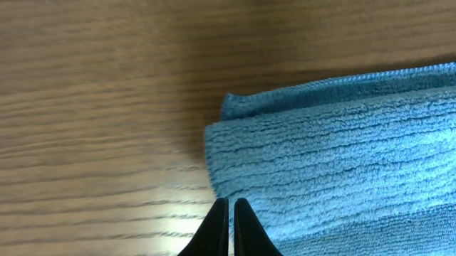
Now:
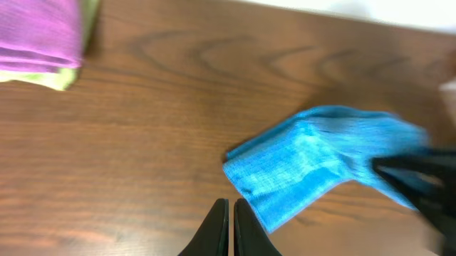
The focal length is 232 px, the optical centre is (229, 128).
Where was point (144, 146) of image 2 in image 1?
[54, 129]
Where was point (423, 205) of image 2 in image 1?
moved
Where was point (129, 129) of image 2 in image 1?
[15, 100]
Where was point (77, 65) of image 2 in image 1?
out of view
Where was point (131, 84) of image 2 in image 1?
out of view
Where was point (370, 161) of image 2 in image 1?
out of view
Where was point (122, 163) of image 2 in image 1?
[22, 169]
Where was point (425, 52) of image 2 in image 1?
out of view
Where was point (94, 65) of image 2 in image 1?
out of view
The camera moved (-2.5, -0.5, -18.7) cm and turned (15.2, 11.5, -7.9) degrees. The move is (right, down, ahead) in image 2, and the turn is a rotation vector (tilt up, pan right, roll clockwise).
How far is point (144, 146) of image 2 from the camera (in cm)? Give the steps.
Match in image 1: (54, 129)
Lens distortion: small
Corrected for the turn = (54, 129) rotated by (-15.2, -11.5, 7.9) degrees = (-42, 165)
Shift in x = -42 - 144 = -186 px
Pixels from centre = -42 - 229 = -271 px
Depth = (focal length × move right - pixels from centre × move ahead) / shift = (232 × (-2.5) - (-271) × (-18.7)) / (-186) = (-580 - 5067.7) / (-186) = -5647.7 / (-186) = 30.4 cm
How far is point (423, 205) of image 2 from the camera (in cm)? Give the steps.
Match in image 1: it moved, so can't triangulate
Depth by eye ≈ 19.9 cm
